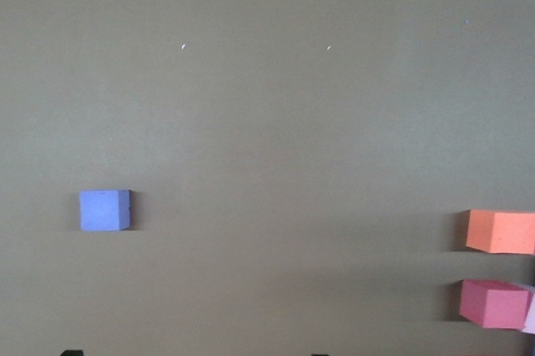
Would you say the loose purple cube is wider than 3.3 centimeters?
Yes.
What's the distance from my viewpoint to the loose purple cube in cm?
It's roughly 57.0 centimeters from the lens.
